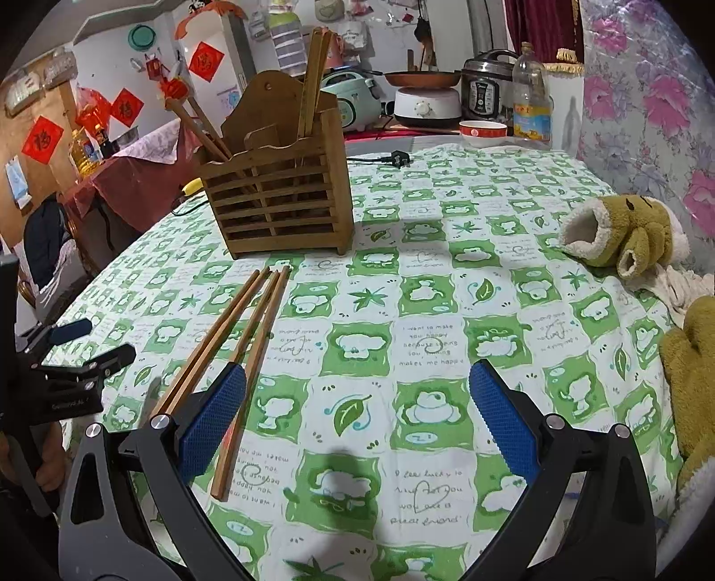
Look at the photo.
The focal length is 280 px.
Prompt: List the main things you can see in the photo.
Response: Chopsticks, slatted holder, tablecloth, cookers, oil bottle, gripper

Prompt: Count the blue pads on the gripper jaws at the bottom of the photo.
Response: Two

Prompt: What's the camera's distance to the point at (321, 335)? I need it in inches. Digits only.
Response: 7.6

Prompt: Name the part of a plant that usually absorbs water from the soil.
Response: The roots

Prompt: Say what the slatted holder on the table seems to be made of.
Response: It seems to be made of wood.

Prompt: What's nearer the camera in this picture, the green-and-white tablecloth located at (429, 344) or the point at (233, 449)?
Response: point at (233, 449)

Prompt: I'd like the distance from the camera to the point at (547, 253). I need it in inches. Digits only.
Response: 8.5

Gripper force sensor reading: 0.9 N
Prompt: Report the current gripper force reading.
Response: The gripper force reading is 0.9 N.

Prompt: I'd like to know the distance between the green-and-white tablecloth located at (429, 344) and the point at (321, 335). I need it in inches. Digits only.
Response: 3.0

